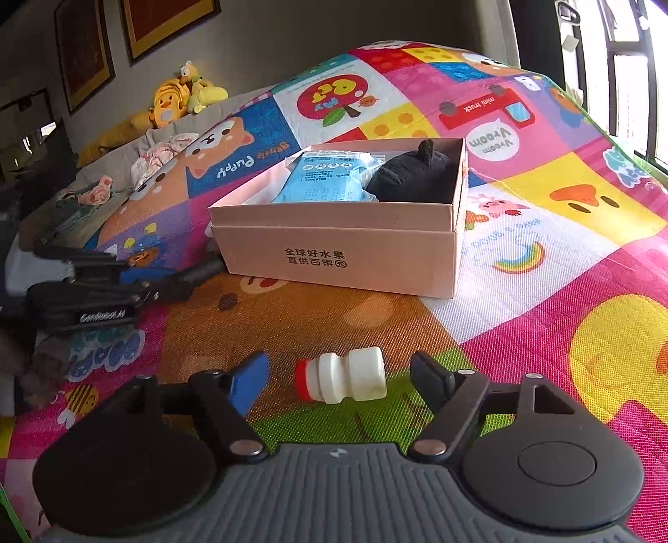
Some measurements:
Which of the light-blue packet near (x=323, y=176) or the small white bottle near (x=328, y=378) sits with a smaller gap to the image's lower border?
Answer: The small white bottle
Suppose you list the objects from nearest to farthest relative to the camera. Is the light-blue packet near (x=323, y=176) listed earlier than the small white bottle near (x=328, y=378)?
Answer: No
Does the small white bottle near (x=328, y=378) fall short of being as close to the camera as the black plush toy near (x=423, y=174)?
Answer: No
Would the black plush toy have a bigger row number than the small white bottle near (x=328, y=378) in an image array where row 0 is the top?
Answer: No
